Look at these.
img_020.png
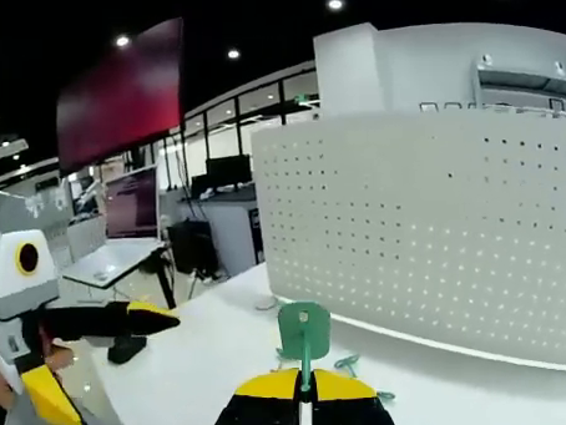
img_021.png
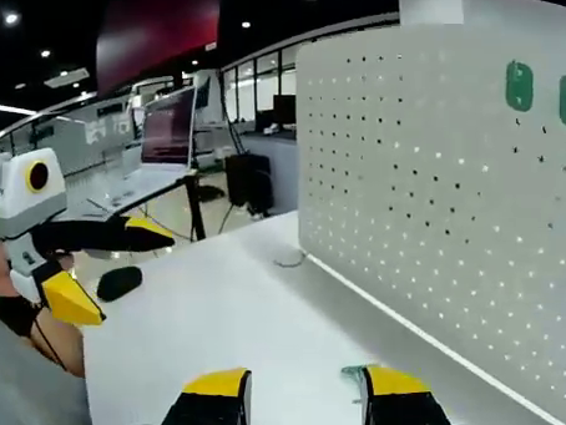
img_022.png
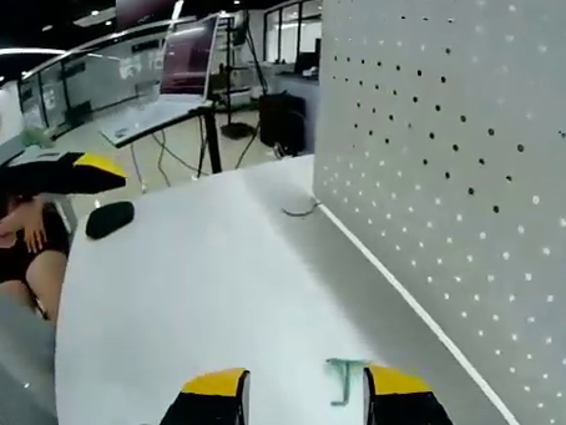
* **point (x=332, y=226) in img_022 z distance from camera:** 377 mm.
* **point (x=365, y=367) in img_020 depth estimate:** 340 mm.
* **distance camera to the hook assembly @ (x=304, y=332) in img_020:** 119 mm.
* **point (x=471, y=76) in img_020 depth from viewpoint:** 1840 mm.
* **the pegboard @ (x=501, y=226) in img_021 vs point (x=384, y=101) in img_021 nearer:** The pegboard @ (x=501, y=226) in img_021.
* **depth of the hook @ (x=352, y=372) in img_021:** 247 mm.
